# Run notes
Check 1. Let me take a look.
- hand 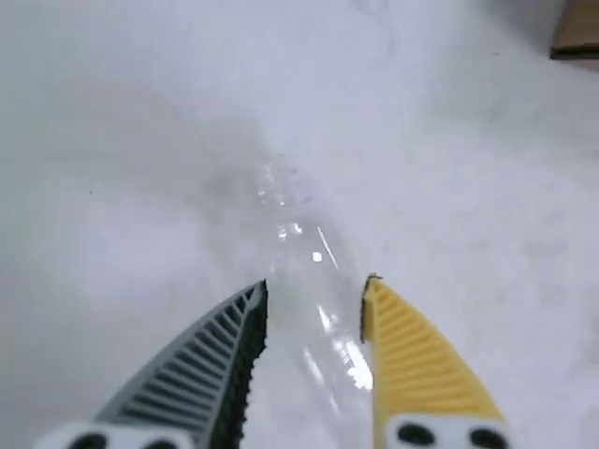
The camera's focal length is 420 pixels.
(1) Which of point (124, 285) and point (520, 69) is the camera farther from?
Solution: point (124, 285)
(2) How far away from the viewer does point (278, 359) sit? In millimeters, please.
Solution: Close to 174 mm.
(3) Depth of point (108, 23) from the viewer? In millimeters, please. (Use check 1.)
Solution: It's about 136 mm away.
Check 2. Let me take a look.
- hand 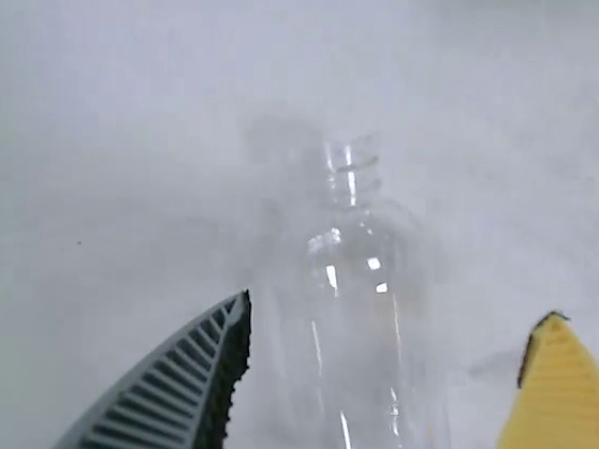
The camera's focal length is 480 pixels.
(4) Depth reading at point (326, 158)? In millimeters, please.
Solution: Its depth is about 143 mm.
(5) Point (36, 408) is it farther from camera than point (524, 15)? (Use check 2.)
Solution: Yep.
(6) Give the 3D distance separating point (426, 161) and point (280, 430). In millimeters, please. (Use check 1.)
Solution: Roughly 129 mm.
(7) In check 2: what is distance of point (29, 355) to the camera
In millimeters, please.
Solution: Looks like 165 mm.
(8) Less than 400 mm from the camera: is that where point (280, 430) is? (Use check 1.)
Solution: Yep.
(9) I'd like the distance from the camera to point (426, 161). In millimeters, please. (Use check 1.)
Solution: That's 150 mm.
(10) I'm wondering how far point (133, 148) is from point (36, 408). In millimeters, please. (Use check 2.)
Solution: 102 mm or so.
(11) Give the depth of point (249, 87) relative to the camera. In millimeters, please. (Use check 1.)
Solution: Close to 142 mm.
